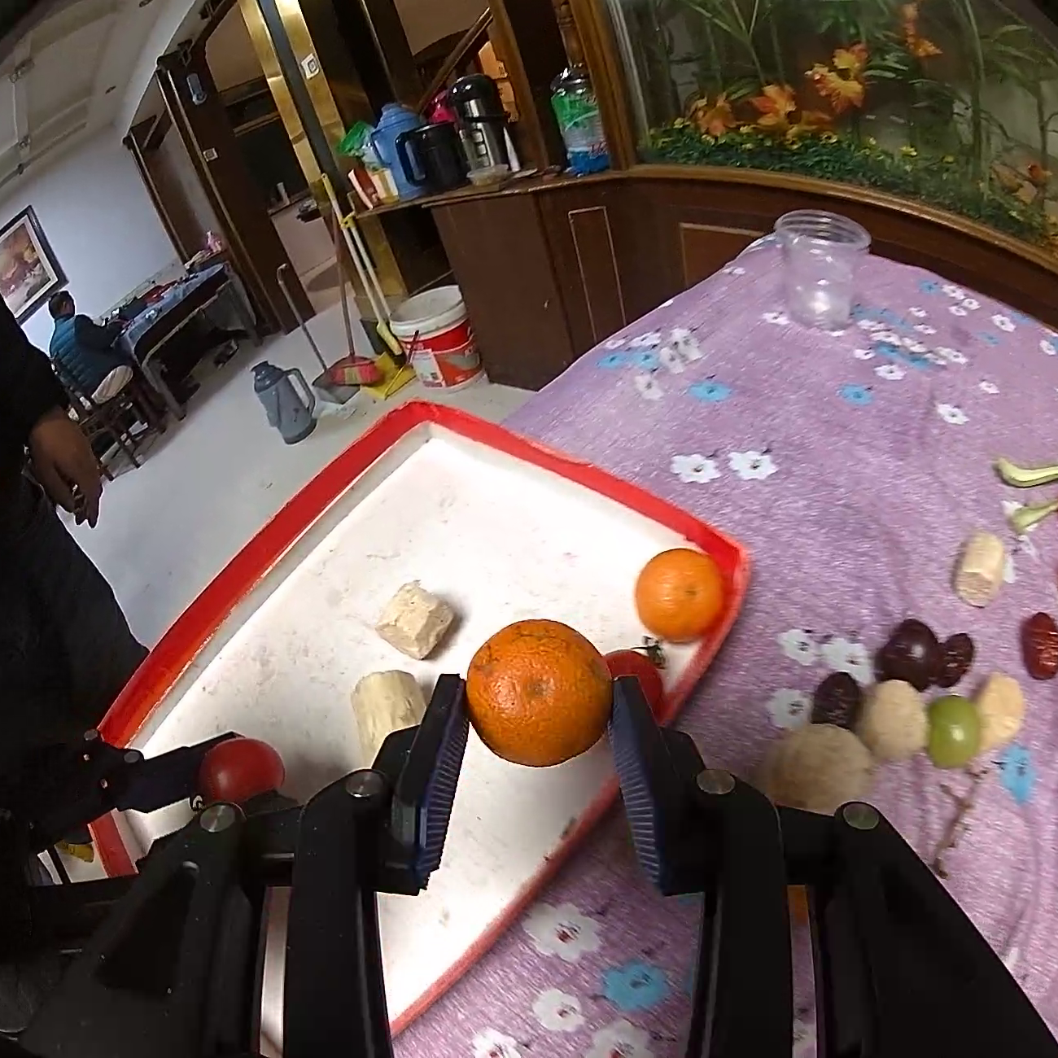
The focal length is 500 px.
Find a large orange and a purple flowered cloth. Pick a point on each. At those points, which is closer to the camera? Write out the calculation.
Large orange: at (539, 692), depth ~ 10.8 cm
Purple flowered cloth: at (889, 424), depth ~ 24.6 cm
Compare the depths: 10.8 < 24.6
Closer to the camera: large orange
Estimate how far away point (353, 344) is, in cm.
215.4
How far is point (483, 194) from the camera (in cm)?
110.2
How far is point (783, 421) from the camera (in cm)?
26.5
